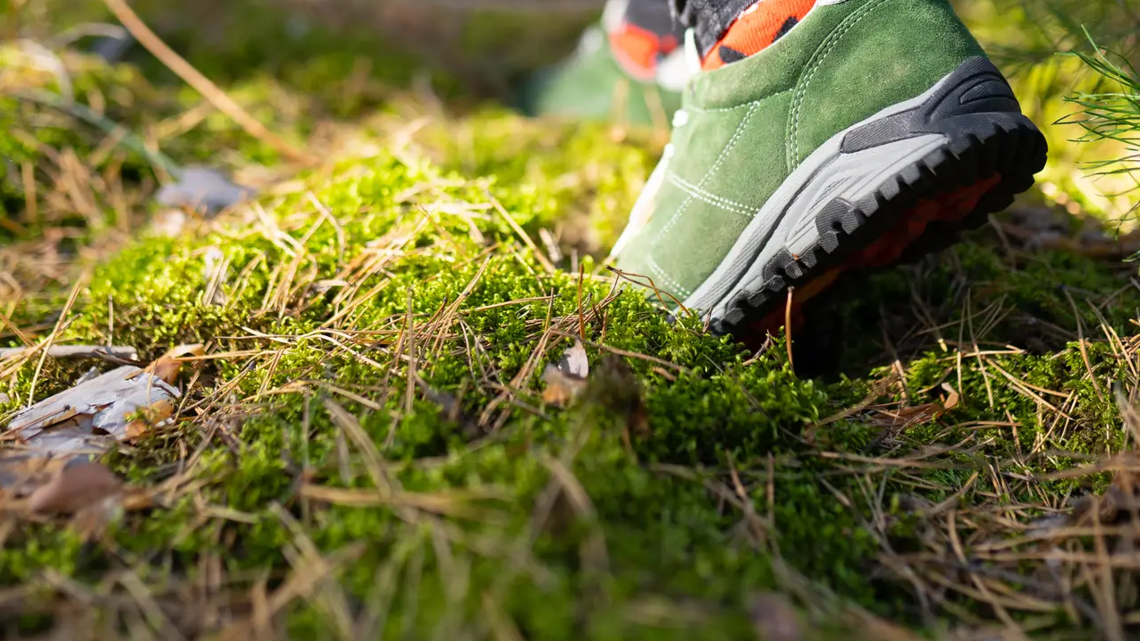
I need the actual distance from the green hiking sneaker @ (828,147) to the black rubber outsole @ (892,206), not the on-screen one. Give it in meters. A rough figure will do. 0.05 m
How far is the green hiking sneaker @ (828,147) from me, looking through this camera? Give it in meters. A rough figure will do. 0.54 m
I'd like the distance from the camera to the black rubber outsole @ (892,206). Give it in meters. A rough figure will do. 0.50 m
